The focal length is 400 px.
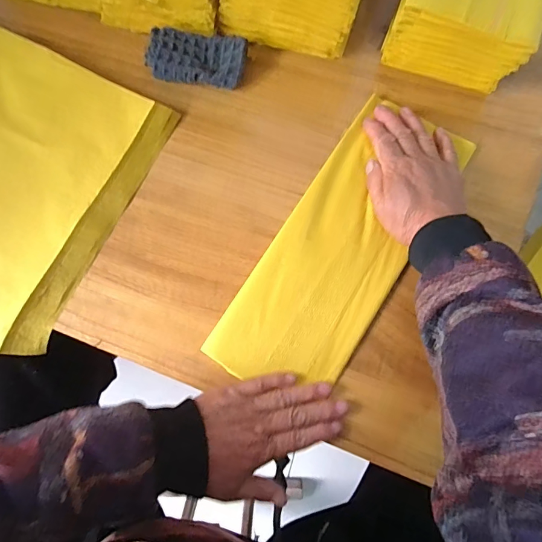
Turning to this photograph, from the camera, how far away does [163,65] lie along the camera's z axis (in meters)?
0.434

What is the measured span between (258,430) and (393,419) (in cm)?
12.5

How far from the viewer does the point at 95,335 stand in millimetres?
398

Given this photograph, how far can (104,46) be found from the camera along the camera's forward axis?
1.558 ft

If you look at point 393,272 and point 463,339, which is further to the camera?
point 393,272

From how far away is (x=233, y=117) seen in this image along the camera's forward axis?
1.445 ft

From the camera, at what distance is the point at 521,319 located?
27.0 centimetres

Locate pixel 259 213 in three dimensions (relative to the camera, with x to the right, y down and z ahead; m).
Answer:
(-0.012, -0.059, 0.414)

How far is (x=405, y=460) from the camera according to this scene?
355 millimetres

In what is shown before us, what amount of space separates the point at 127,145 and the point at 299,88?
0.197 metres

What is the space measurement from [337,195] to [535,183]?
196mm

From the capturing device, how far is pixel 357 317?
1.250 feet

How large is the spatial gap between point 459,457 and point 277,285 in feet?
0.667

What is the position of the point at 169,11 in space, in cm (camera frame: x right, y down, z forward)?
(-11.0, -28.2, 43.6)

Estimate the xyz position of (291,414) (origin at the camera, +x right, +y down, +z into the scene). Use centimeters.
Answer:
(1.8, 12.6, 35.3)

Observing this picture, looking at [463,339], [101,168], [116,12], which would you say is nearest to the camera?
[463,339]

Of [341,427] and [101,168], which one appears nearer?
[341,427]

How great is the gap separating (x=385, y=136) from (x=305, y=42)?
13.8 centimetres

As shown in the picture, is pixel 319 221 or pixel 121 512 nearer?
pixel 319 221

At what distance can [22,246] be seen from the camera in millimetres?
402

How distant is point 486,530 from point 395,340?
18.7 centimetres

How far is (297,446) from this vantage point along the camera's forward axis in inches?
13.62

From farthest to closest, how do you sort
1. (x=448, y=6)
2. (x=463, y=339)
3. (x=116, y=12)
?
1. (x=116, y=12)
2. (x=448, y=6)
3. (x=463, y=339)
